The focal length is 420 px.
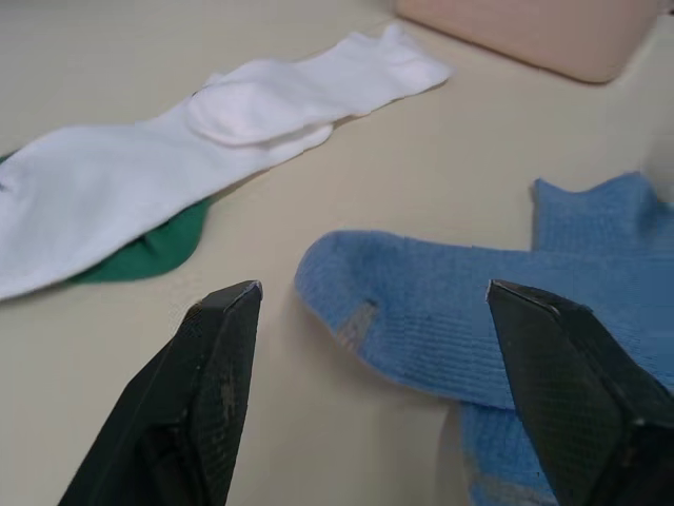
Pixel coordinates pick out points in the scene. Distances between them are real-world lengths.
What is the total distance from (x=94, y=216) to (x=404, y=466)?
161 mm

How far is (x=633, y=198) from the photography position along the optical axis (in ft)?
0.723

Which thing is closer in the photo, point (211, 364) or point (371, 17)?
point (211, 364)

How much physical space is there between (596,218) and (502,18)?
21.1 centimetres

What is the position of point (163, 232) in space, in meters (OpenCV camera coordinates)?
(-0.079, -0.009, 0.193)

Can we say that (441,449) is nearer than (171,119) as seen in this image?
Yes

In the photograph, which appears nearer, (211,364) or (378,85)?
(211,364)

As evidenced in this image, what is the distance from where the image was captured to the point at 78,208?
182 millimetres

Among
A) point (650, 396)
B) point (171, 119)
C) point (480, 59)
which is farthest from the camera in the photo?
point (480, 59)

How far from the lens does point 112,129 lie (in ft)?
0.733

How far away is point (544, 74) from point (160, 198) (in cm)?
32.2

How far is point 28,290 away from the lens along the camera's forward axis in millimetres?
167

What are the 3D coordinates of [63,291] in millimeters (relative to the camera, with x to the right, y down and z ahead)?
(-114, 17, 176)

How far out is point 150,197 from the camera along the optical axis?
0.643ft

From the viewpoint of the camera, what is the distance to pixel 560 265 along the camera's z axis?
0.192 m

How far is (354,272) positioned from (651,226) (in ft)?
0.539

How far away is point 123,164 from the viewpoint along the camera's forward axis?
7.97 inches

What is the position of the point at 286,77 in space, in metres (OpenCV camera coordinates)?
(-0.031, -0.116, 0.278)

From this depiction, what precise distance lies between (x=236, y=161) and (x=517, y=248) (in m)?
0.155

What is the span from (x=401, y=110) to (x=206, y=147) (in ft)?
0.452

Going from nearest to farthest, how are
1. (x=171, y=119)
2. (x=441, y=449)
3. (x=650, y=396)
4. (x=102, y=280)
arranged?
1. (x=650, y=396)
2. (x=441, y=449)
3. (x=102, y=280)
4. (x=171, y=119)

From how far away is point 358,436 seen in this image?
0.137 m

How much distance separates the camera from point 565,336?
7.0cm
